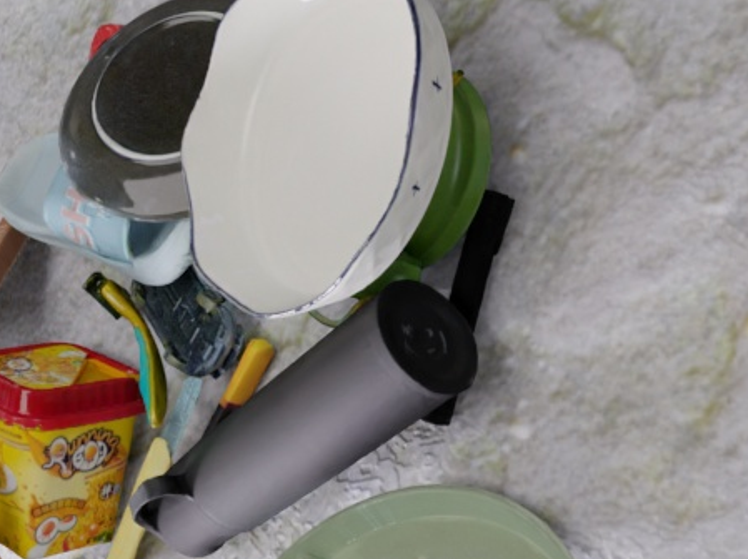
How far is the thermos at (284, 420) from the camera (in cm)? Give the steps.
Edges: (163, 543), (459, 310)
Real size across the line of sight ≈ 21.5 cm
Apparent size = √((459 − 163)² + (543 − 310)²) = 377 px
Focal length ≈ 1530 px
Depth = focal length × real size / apparent size = 1530 × 21.5 / 377 = 87.3 cm
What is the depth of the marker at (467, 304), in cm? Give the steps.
Edges: (497, 192), (430, 424)
Real size across the line of sight ≈ 13.3 cm
Apparent size = √((497 − 430)² + (424 − 192)²) = 241 px
Depth = focal length × real size / apparent size = 1530 × 13.3 / 241 = 84.4 cm
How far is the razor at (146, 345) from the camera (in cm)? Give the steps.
Edges: (93, 273), (163, 422)
Real size across the line of sight ≈ 10.9 cm
Apparent size = √((163 − 93)² + (422 − 273)²) = 165 px
Depth = focal length × real size / apparent size = 1530 × 10.9 / 165 = 101.1 cm
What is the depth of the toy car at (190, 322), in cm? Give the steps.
Edges: (180, 275), (229, 367)
Real size across the line of sight ≈ 6.8 cm
Apparent size = √((229 − 180)² + (367 − 275)²) = 104 px
Depth = focal length × real size / apparent size = 1530 × 6.8 / 104 = 100.0 cm
